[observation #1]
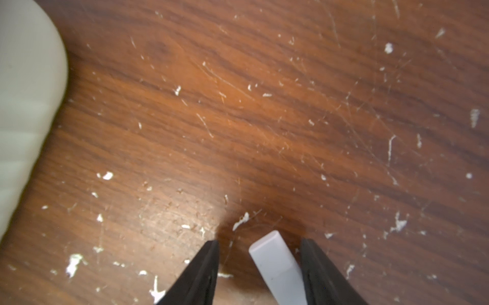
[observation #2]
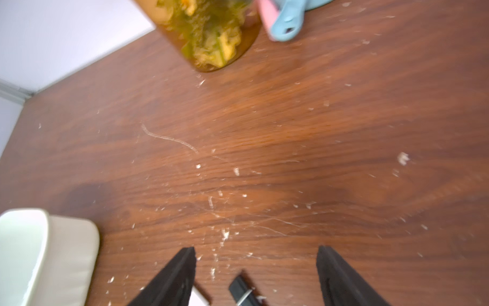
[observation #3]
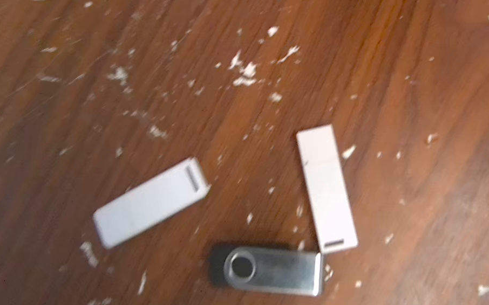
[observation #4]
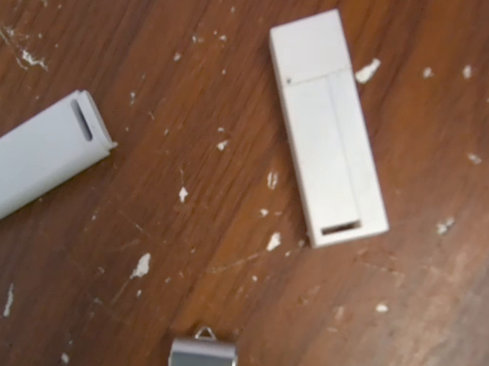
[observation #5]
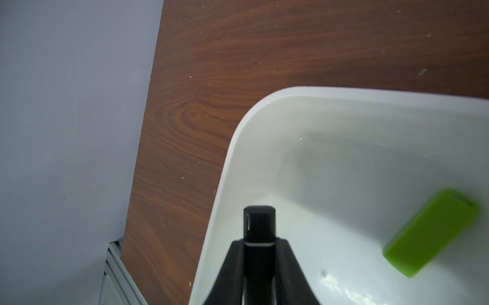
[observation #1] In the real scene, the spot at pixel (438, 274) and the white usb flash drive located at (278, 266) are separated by 4 in, point to point.
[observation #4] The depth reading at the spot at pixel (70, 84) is 4 in.
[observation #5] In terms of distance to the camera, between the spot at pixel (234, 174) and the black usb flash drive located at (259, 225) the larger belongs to the spot at pixel (234, 174).
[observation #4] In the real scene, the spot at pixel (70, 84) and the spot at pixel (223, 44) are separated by 2 in, point to point.
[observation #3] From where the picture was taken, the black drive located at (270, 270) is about 7 in away.
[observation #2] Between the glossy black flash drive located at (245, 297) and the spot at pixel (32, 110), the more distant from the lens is the spot at pixel (32, 110).
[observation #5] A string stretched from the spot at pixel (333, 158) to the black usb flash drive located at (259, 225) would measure 4 in.
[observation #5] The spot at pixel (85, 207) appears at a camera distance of 15 in.
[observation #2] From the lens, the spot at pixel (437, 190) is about 6 in away.
